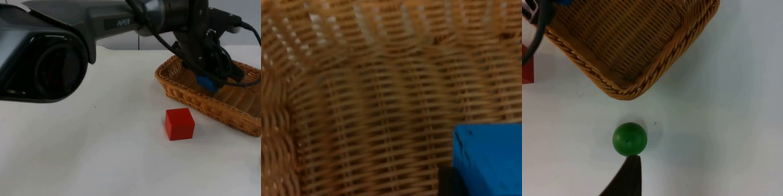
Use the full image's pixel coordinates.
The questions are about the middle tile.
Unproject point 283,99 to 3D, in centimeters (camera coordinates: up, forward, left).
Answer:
(-0.1, 19.4, 6.6)

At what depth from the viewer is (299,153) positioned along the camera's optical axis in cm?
18.8

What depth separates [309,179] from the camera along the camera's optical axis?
18.3 cm

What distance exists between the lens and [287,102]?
0.194 metres

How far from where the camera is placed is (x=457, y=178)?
0.330 feet

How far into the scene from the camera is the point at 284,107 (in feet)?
0.634

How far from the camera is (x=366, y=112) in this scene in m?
0.192

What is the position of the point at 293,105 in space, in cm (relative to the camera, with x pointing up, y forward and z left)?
(-0.5, 19.4, 6.0)

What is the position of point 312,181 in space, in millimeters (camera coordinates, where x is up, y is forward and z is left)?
(-48, 183, 46)

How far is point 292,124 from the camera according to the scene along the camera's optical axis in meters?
0.192

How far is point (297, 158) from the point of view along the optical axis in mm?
188

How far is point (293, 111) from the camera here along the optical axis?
0.194 metres
